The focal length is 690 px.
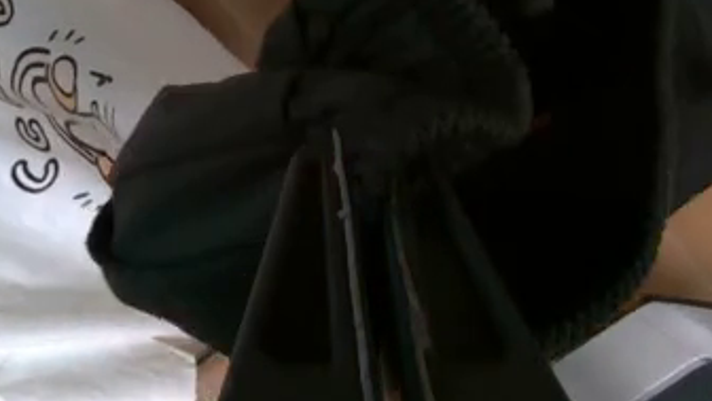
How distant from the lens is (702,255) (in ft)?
3.946

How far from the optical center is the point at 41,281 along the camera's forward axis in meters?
0.487

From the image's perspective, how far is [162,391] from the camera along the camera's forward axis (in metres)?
0.558

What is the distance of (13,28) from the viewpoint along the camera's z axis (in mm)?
513

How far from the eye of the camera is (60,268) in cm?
50.9

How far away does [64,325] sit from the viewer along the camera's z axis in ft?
1.566

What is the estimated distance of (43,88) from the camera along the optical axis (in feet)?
1.857

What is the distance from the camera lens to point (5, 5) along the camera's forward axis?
49.6 centimetres

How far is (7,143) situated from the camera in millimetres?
448
